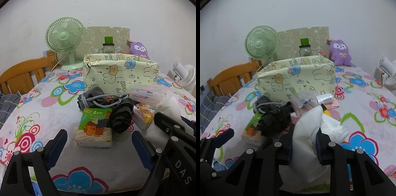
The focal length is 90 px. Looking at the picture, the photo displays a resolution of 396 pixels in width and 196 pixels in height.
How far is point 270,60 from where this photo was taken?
0.573m

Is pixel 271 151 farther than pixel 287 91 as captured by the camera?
No

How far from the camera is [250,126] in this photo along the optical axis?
16.6 cm

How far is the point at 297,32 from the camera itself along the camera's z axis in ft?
1.823

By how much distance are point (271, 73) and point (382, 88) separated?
0.379 m

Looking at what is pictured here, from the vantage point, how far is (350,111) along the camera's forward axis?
0.188 meters

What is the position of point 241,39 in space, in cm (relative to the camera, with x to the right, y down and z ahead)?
(-50.1, -51.6, 58.3)

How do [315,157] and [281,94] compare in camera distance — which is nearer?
[315,157]

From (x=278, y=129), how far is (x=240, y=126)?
5.13 inches

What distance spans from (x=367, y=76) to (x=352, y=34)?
424mm

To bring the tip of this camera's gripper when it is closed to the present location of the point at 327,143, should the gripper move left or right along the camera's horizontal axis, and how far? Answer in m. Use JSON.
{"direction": "right", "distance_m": 0.017}

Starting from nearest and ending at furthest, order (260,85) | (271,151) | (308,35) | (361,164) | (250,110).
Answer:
(361,164) → (271,151) → (260,85) → (250,110) → (308,35)

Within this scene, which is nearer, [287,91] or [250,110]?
[287,91]

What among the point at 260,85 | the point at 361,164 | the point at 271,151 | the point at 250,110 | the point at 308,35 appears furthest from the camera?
the point at 308,35

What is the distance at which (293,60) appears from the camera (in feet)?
1.062

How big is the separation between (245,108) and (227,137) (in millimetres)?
163

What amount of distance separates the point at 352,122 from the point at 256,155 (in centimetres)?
17.8

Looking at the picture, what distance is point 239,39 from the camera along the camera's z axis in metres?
0.579

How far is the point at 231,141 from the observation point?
0.164 m

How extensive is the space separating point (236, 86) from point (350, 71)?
1005 millimetres

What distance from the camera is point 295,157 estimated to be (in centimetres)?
7.6

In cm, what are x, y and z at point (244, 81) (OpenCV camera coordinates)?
(-51.9, -16.4, 77.9)

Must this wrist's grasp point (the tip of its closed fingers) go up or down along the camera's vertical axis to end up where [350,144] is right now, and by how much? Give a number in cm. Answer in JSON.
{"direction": "down", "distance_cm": 3.3}

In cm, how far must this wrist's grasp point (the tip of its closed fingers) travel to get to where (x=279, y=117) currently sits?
5.1

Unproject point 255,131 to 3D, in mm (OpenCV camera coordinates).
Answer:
(-81, 61, 153)

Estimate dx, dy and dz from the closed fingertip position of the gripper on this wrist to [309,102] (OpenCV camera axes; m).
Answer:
(0.009, -0.035, 0.029)

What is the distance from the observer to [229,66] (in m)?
0.725
